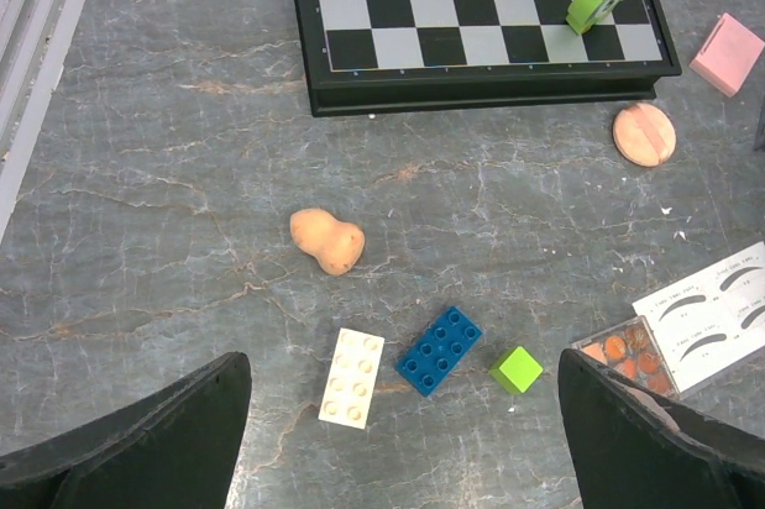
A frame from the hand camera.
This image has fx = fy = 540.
> Do you know how wide the blue brick @ column 428, row 363 is (mm)? Leave out the unit.
31
> longest dimension the blue brick @ column 428, row 363
Report lengths in mm. Leave out the unit.
64
> Need to know the nearer one: the pink rectangular compact @ column 733, row 47 or the blue brick @ column 428, row 363.
blue brick
